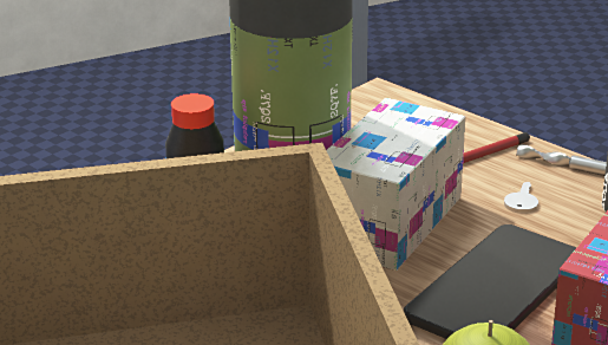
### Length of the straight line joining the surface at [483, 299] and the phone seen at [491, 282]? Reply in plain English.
The vector from the surface at [483, 299] to the phone seen at [491, 282] has a length of 2.1 cm.

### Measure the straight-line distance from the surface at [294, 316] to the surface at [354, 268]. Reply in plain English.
Taking depth into account, the surface at [294, 316] and the surface at [354, 268] are 15.4 cm apart.

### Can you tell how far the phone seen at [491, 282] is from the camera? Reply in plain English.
The phone seen at [491, 282] appears at a camera distance of 88.4 cm.

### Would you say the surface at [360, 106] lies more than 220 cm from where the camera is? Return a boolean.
False

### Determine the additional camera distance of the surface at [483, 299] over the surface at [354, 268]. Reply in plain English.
Relative to the camera, the surface at [483, 299] is deeper than the surface at [354, 268] by 15.0 cm.

